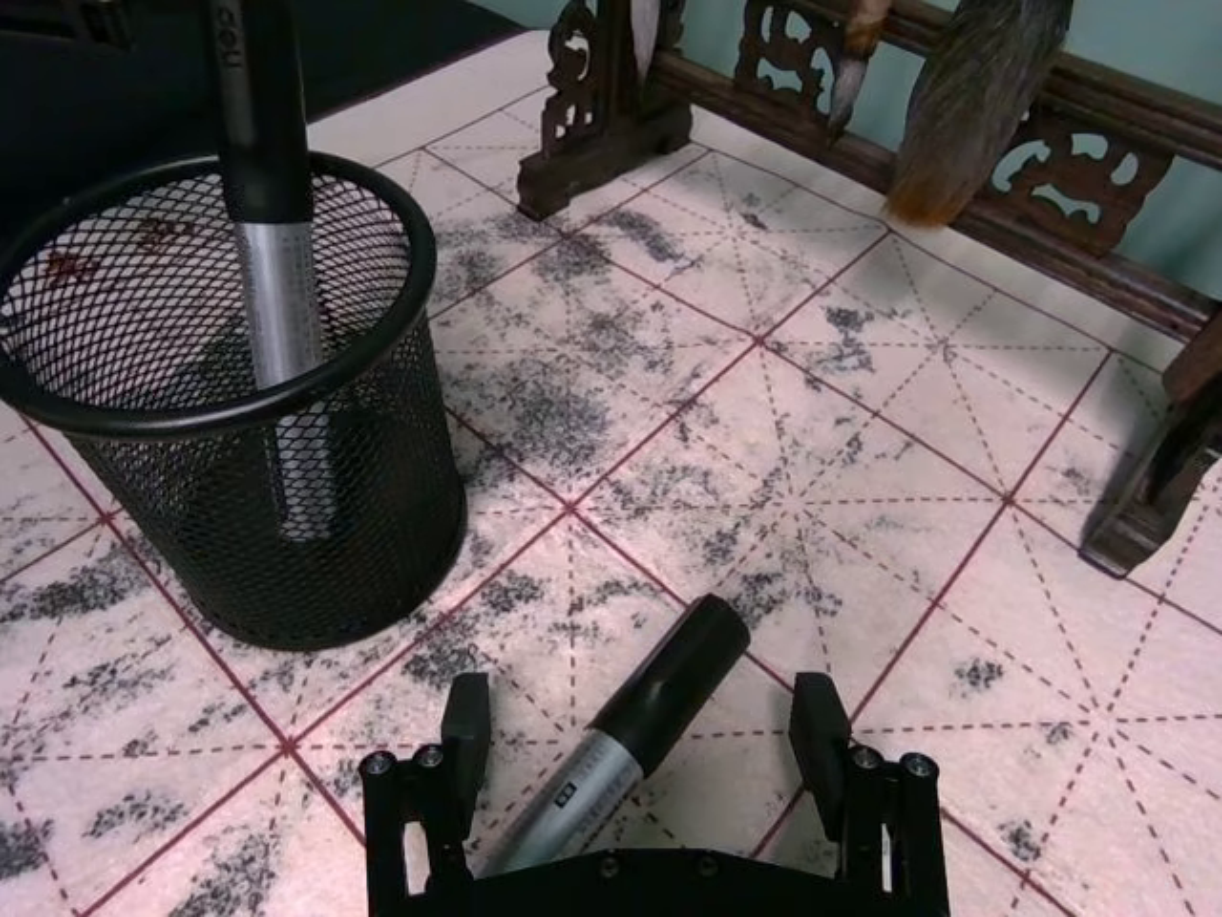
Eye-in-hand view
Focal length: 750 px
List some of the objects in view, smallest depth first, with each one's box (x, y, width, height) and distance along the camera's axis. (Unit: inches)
1. black marker pen: [199, 0, 137, 541]; 6.0 in
2. black mesh pen holder: [0, 155, 466, 495]; 6.5 in
3. black marker pen: [483, 596, 267, 279]; 7.1 in
4. wooden brush stand: [517, 0, 705, 577]; 8.2 in

